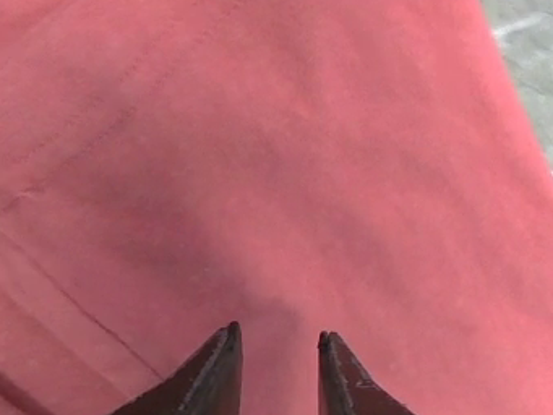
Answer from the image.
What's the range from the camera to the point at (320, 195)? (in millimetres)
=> 174 mm
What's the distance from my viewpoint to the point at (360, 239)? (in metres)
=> 0.182 m
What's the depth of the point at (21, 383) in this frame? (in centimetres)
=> 15.7 cm
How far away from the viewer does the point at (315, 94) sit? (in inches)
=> 6.6 in
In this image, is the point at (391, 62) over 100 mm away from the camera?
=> Yep
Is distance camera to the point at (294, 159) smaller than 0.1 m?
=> Nope
